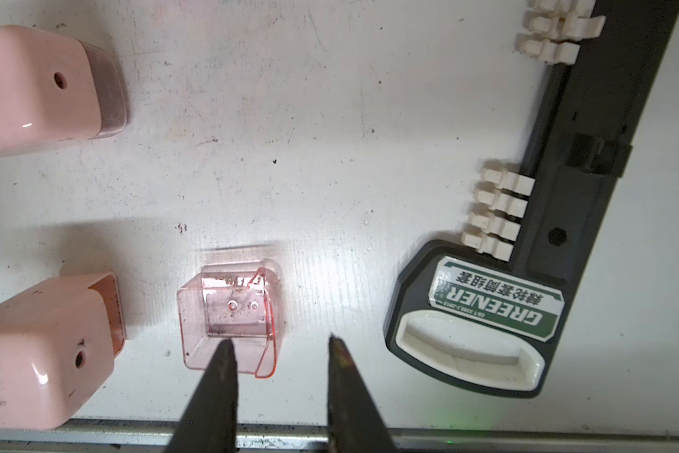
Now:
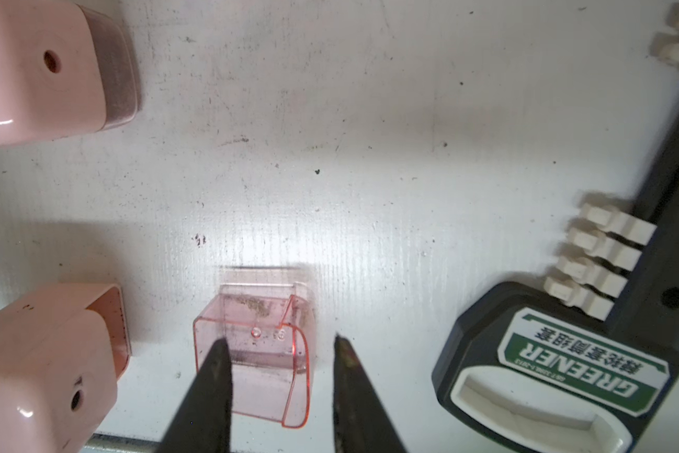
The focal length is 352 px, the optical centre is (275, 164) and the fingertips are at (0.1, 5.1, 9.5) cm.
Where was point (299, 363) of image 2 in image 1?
[271, 329]
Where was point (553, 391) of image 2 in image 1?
[476, 326]
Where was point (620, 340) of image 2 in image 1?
[522, 276]
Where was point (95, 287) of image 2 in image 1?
[95, 275]
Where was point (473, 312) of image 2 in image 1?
[408, 267]
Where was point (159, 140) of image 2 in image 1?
[145, 146]
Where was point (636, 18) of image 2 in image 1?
[501, 24]
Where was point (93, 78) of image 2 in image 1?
[91, 94]
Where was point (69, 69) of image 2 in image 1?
[73, 86]
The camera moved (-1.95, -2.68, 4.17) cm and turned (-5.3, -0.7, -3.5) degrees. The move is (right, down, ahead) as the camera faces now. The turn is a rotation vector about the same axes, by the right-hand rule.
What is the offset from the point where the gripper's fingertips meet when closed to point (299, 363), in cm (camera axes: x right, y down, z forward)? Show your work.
In image 1: (271, 329)
Lens distortion: small
Without the rotation = (271, 329) rotated by (5.3, 0.7, 3.5) degrees = (267, 290)
Shift in y = 290 − 363 = -73 px
Pixels from centre = 290 − 164 = 126 px
Depth = (focal length × move down − pixels from centre × move ahead) / shift = (352 × (-2.68) − 126 × 4.17) / (-73) = (-943.36 − 525.42) / (-73) = -1468.78 / (-73) = 20.1 cm
Right of the camera ≈ 1.4 cm
Down from the camera ≈ 10.5 cm
Offset = (right, down, depth) − fingertips = (1.4, 10.5, 20.1) − (0.1, 5.1, 9.5) = (1.3, 5.4, 10.6) cm
If I closed now, would that point be between the fingertips? no
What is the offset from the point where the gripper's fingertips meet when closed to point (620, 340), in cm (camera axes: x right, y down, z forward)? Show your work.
In image 1: (522, 276)
Lens distortion: small
Without the rotation = (522, 276) rotated by (5.3, 0.7, 3.5) degrees = (516, 256)
Shift in x = 516 − 620 = -104 px
Pixels from centre = 516 − 275 = 241 px
Depth = (focal length × move right − pixels from centre × move ahead) / shift = (352 × (-1.95) − 241 × 4.17) / (-104) = (-686.4 − 1004.97) / (-104) = -1691.37 / (-104) = 16.3 cm
Right of the camera ≈ 16.0 cm
Down from the camera ≈ 7.6 cm
Offset = (right, down, depth) − fingertips = (16.0, 7.6, 16.3) − (0.1, 5.1, 9.5) = (15.9, 2.5, 6.8) cm
If I closed now, would that point be between the fingertips? no
